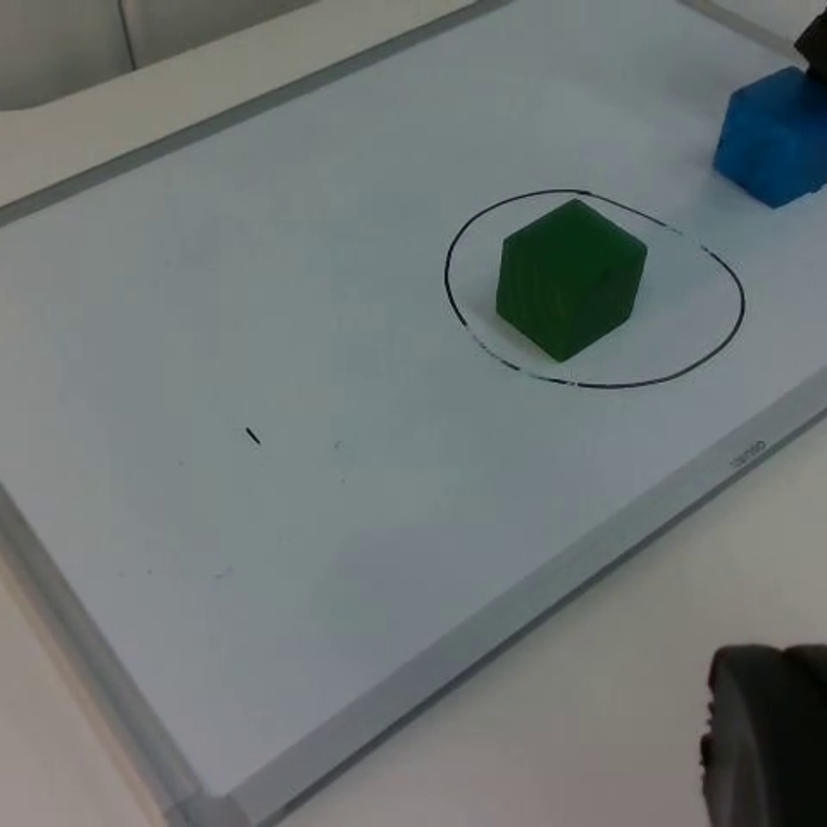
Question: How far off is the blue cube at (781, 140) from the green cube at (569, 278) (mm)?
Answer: ~172 millimetres

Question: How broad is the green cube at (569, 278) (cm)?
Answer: ~7.4 centimetres

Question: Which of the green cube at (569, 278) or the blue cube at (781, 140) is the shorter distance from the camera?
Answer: The green cube

